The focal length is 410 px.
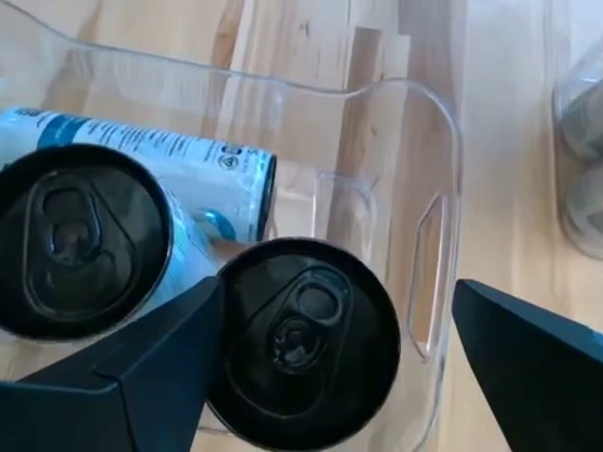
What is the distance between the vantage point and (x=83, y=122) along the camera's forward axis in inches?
8.45

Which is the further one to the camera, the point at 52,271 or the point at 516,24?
the point at 516,24

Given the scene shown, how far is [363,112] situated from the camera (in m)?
0.29

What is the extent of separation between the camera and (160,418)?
70 mm

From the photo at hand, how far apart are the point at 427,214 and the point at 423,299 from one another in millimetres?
58

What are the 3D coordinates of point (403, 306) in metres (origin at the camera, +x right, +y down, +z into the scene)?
(0.067, 0.053, 0.265)

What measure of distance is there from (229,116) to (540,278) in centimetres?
24.3

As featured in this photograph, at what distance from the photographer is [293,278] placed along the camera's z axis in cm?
11.2

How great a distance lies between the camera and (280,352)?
0.11m

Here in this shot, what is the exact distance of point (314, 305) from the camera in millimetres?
110

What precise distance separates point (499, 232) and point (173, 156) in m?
0.22

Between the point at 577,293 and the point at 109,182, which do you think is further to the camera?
the point at 577,293

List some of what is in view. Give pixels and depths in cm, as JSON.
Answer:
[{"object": "upright can", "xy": [300, 323], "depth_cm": 10.7}]

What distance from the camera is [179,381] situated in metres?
0.08

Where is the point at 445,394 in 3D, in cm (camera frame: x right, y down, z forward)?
(9.1, 10.7, 25.6)

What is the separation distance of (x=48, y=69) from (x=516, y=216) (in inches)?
13.50

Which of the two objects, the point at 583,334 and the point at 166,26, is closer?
the point at 583,334

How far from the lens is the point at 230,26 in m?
0.30
